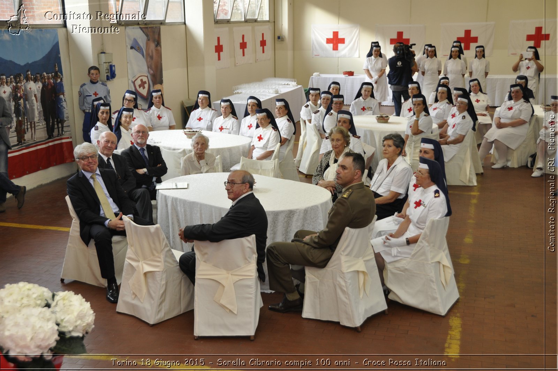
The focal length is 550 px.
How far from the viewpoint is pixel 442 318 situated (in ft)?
13.3

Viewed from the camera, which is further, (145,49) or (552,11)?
(552,11)

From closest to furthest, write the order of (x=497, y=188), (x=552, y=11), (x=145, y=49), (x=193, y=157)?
(x=193, y=157), (x=497, y=188), (x=145, y=49), (x=552, y=11)

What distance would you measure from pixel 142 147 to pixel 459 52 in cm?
900

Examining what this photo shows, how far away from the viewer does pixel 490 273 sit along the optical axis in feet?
15.8

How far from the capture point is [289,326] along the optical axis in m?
3.90

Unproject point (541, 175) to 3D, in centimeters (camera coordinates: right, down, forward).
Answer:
(383, -14, 803)

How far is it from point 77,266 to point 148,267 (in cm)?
103

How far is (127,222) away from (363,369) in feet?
6.07

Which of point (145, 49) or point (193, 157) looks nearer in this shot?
point (193, 157)

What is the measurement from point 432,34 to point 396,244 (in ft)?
38.4

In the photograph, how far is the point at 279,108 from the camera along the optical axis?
7211 millimetres

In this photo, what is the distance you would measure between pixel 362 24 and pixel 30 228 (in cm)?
1154

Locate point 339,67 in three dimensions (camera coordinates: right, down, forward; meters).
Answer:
(1.71, -3.34, 15.59)

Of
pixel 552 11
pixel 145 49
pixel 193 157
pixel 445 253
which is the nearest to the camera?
pixel 445 253

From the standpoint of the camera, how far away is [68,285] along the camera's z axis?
457cm

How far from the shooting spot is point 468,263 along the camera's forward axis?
5.03 meters

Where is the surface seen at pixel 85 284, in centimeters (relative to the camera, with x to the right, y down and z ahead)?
(-162, 83, 461)

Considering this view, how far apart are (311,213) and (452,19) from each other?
38.6 feet

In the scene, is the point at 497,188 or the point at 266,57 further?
the point at 266,57

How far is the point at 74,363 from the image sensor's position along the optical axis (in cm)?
346

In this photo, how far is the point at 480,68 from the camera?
12555mm

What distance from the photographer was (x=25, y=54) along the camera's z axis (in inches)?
278
